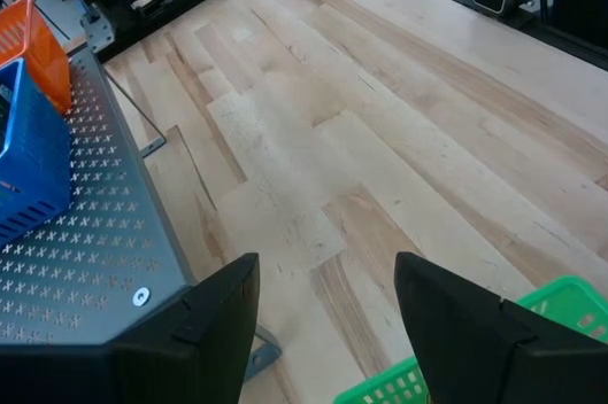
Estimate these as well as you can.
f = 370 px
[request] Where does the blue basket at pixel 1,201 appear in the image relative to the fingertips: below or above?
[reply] In the image, the blue basket at pixel 1,201 is above the fingertips.
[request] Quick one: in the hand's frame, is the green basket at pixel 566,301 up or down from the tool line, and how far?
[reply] Go 0.065 m down.
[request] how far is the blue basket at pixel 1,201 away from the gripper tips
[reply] 0.202 m from the fingertips.
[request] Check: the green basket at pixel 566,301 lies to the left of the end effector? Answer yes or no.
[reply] No
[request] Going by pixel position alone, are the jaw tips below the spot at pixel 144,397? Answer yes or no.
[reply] No.
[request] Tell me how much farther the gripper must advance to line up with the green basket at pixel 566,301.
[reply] That'd be 0.075 m.
